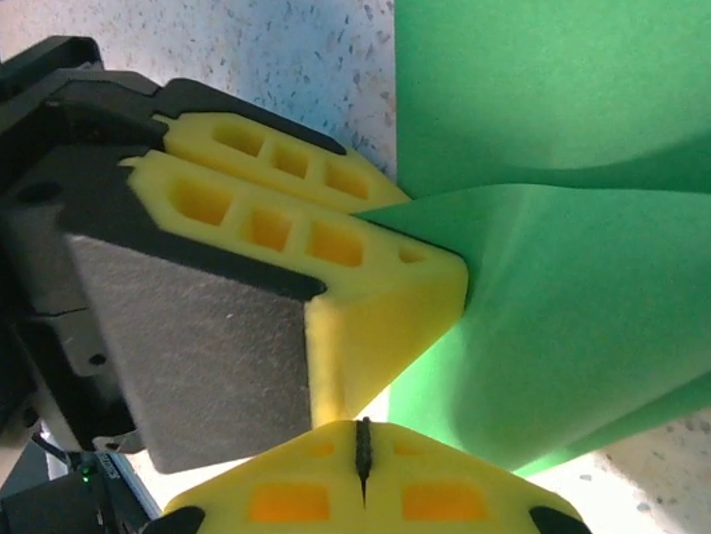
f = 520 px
(1) How far is the spot at pixel (188, 74) from me, looking through this camera?
[A] 10.0 cm
[B] 5.2 cm
[C] 19.3 cm
[D] 37.0 cm
Solution: C
(2) I'm wondering how far the spot at pixel (32, 487) is from the spot at pixel (188, 74).
[A] 32.2 cm
[B] 19.4 cm
Solution: A
(3) Which is further into the scene, the spot at pixel (359, 365) or the spot at pixel (32, 487)?
[A] the spot at pixel (359, 365)
[B] the spot at pixel (32, 487)
Solution: B
(4) Depth to the spot at pixel (679, 485), please.
[A] 23.2 cm
[B] 5.0 cm
[C] 13.8 cm
[D] 8.3 cm
Solution: D
